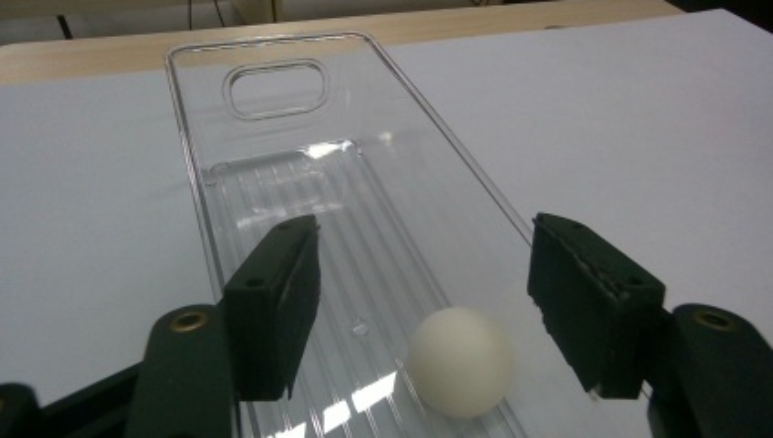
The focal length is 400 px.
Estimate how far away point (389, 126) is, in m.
0.25
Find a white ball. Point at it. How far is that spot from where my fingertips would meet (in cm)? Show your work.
Where the fingertips would meet: pixel (420, 245), depth ≈ 11.4 cm
White ball: pixel (460, 349), depth ≈ 14.1 cm
Ahead = object depth − fingertip depth = 14.1 − 11.4 = 2.7 cm
Right of the fingertips ≈ 1.7 cm
Down from the fingertips ≈ 3.9 cm
Straight-line distance = √(ahead² + right² + down²) = √(2.7² + 1.7² + 3.9²) = 5.0 cm
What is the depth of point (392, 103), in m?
0.21
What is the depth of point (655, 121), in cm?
33.0
